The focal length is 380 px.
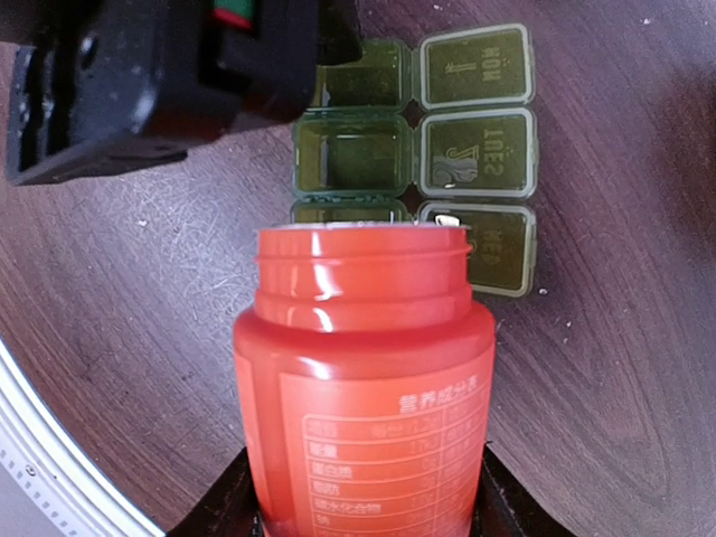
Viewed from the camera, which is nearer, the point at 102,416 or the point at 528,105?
the point at 528,105

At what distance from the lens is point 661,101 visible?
0.13m

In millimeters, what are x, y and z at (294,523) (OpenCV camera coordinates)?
(-14, 53, 65)

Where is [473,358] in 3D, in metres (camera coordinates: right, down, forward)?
(0.020, 0.016, 0.064)

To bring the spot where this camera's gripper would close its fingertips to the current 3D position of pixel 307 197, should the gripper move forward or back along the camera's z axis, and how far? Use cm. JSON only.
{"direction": "forward", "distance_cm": 3.7}

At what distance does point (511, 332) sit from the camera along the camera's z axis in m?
0.15

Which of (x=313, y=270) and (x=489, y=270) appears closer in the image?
(x=313, y=270)

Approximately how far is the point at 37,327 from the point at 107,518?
15.1 cm

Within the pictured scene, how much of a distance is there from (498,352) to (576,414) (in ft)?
0.20

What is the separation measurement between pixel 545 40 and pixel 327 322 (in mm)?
155

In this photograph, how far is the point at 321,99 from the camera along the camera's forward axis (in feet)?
0.44

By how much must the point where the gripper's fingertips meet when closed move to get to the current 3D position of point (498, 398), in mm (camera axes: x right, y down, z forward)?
(61, 7, 69)

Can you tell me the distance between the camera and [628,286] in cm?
14.9

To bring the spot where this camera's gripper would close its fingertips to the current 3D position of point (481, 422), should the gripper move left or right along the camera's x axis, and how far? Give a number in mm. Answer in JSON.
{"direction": "right", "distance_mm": 22}

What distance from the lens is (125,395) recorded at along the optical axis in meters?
0.17

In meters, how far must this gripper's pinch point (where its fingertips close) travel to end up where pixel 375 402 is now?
0.05

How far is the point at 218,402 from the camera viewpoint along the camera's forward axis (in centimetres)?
16.7

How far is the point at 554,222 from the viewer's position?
5.77 inches

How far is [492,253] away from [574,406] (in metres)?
0.11

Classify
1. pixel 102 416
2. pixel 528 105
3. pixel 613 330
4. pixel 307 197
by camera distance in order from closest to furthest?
pixel 528 105 < pixel 307 197 < pixel 613 330 < pixel 102 416

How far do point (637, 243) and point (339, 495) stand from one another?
0.17m

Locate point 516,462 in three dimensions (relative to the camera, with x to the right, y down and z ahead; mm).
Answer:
(79, 101, 167)

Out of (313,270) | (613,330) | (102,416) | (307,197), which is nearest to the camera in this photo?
(313,270)

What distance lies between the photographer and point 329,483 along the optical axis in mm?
60

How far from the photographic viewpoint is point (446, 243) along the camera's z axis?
65 mm

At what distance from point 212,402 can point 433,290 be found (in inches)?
5.85

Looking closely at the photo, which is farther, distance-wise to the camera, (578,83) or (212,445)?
(212,445)
